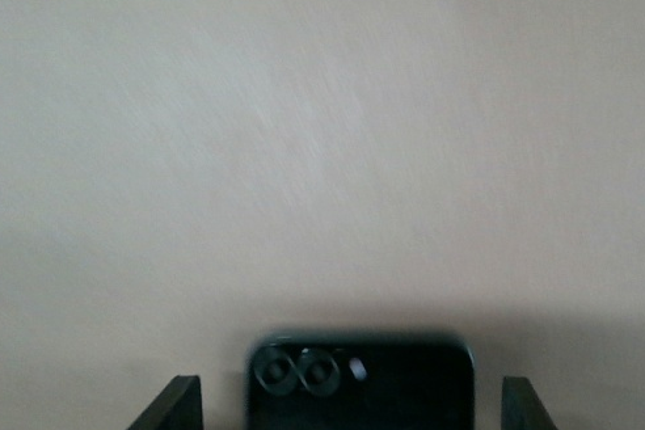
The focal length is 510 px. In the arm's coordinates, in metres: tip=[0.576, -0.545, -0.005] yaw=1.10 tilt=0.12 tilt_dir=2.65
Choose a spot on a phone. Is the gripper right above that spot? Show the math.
Phone: pixel (361, 418)
Going straight down, the gripper lands at: (352, 388)
Gap right in the image: about 0.003 m
Gap up in the image: about -0.010 m
Image right, in the arm's axes = (cos(yaw), sin(yaw)) = (cos(1.10), sin(1.10)) = (0.454, 0.891)
Image up, in the arm's axes = (-sin(yaw), cos(yaw)) = (-0.891, 0.454)
Move = gap right * image right + gap up * image up = 0.003 * (0.454, 0.891) + (-0.010) * (-0.891, 0.454) = (0.010, -0.002) m
New position = tip + move = (0.576, -0.545) + (0.010, -0.002) = (0.586, -0.547) m
Length of the move = sqrt(0.010^2 + (-0.002)^2) = 0.010 m
Lined up (within 0.02 m)? 0.010 < 0.02, so yes
